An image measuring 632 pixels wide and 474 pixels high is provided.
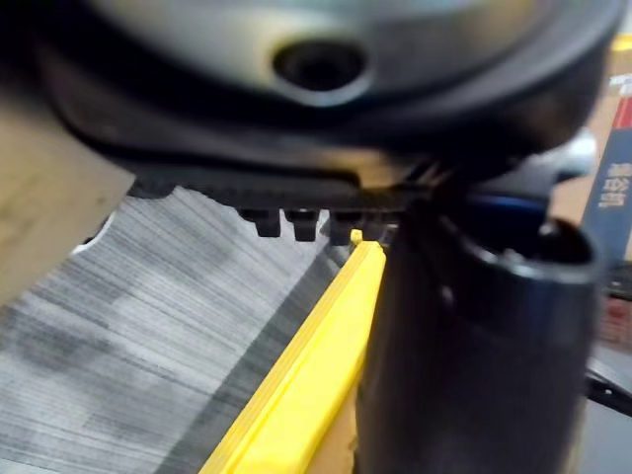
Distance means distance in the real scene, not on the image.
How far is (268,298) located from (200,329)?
181 mm

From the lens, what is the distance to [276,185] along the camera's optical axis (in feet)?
0.205

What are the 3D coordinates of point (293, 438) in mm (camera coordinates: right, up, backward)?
(-76, -399, -639)

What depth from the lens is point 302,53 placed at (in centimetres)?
4.1

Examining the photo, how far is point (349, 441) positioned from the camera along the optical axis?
23.74 inches

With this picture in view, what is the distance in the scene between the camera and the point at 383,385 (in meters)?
0.063

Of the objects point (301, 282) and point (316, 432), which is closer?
point (316, 432)

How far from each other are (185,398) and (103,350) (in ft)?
0.756

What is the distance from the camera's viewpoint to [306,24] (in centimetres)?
3.7

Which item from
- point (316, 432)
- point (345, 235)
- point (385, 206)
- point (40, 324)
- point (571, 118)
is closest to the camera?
point (571, 118)

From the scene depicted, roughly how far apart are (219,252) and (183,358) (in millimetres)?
264

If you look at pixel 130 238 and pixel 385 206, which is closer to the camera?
pixel 385 206

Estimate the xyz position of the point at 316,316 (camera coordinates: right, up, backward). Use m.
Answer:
(-0.027, -0.134, -0.632)

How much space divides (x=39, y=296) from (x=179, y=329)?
0.251 metres

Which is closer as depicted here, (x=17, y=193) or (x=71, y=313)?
(x=17, y=193)

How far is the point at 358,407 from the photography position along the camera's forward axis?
0.077 metres

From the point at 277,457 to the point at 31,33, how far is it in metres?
0.742

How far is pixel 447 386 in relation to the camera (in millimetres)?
50

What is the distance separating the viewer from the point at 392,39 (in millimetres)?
39

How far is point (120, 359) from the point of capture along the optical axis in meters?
0.608

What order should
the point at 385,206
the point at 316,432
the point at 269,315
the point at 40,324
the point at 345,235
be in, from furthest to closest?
the point at 269,315 → the point at 316,432 → the point at 40,324 → the point at 345,235 → the point at 385,206

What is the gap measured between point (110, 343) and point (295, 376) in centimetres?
37.7

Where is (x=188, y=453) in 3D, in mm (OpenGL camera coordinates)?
(-362, -513, -758)
